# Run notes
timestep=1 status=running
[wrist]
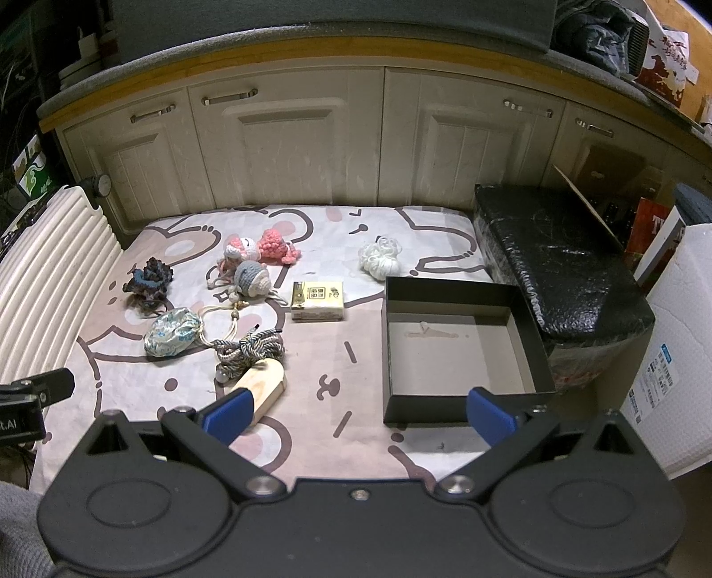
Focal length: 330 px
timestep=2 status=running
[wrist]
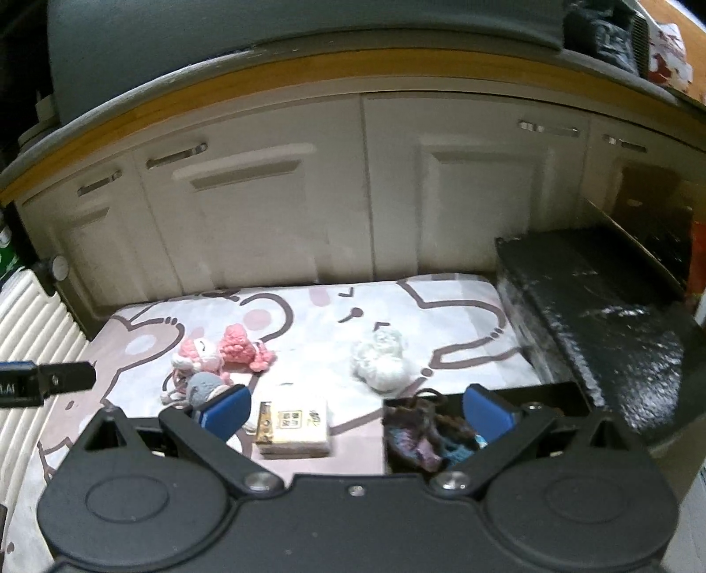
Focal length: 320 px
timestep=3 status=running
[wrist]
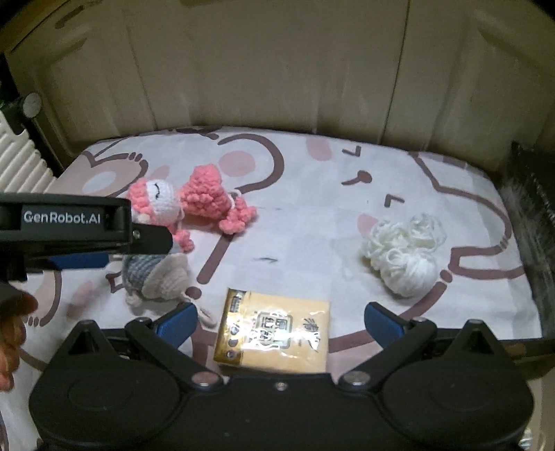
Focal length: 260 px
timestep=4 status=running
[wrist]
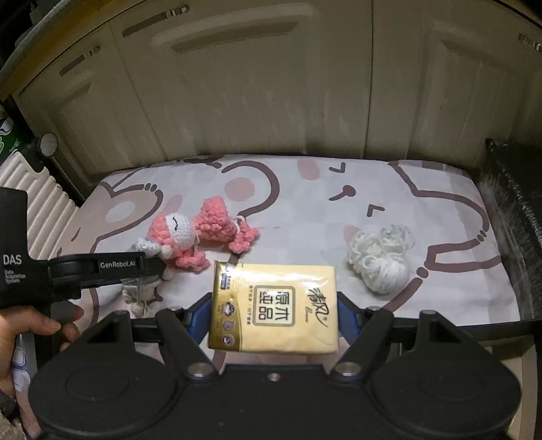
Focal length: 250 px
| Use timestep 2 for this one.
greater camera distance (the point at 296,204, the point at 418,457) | the point at 296,204 |
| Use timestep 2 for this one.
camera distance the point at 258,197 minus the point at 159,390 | 0.06 m |
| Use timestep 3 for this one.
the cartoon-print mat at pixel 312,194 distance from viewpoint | 0.27 m |
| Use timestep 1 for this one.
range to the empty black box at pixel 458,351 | 0.44 m |
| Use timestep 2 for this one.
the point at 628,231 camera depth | 0.45 m |
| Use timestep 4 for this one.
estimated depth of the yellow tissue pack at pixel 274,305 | 0.12 m |
